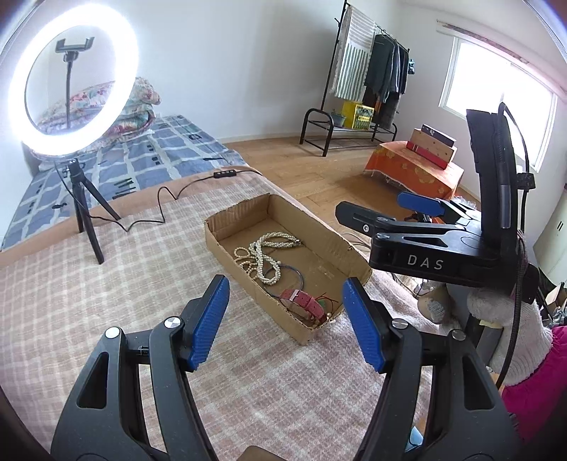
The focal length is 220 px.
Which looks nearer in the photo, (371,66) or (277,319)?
(277,319)

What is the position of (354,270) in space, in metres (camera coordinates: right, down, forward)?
(0.126, 0.083, 0.375)

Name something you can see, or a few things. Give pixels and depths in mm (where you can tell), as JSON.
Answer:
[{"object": "open cardboard box", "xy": [333, 245], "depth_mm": 399}, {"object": "red watch strap", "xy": [303, 305], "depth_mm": 272}, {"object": "tripod", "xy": [76, 175]}]

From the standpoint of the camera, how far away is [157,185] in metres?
0.534

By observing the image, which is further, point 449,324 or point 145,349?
point 449,324

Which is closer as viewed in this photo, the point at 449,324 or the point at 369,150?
the point at 449,324

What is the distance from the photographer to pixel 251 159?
157.6cm

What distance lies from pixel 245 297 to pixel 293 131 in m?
2.144

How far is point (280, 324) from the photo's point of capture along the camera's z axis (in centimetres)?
30.0

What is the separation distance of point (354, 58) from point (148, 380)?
7.633ft

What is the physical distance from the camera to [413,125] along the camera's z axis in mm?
2548

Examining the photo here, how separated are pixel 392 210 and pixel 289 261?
117.5 centimetres

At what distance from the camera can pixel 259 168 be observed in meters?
1.469

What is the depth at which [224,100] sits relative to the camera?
152.3cm

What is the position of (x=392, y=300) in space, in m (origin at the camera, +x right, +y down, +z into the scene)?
(0.209, 0.149, 0.369)

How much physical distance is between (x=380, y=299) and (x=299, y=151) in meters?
1.668

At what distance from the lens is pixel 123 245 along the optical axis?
35.8cm

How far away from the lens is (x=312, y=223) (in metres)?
0.418
